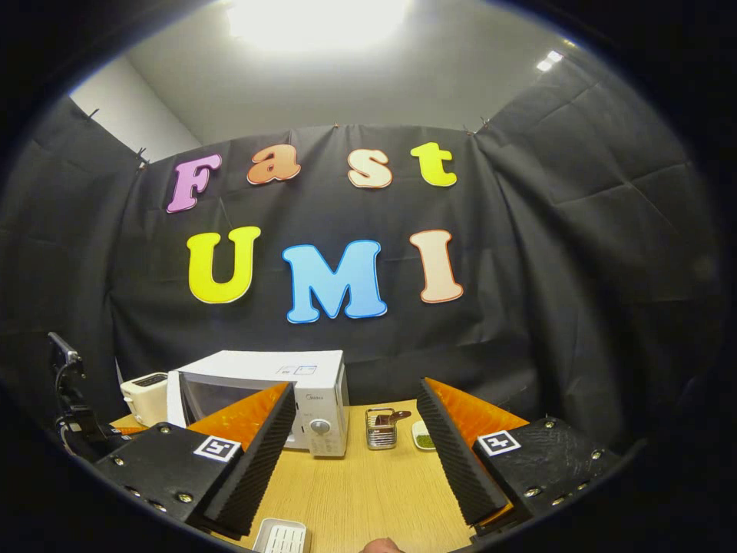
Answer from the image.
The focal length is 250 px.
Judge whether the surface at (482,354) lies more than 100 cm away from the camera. No.
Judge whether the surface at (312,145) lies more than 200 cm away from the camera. No.
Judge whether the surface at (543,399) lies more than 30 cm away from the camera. Yes.
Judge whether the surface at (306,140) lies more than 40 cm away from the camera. Yes.
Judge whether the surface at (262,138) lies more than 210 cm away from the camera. No.
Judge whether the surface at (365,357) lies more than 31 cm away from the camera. Yes.
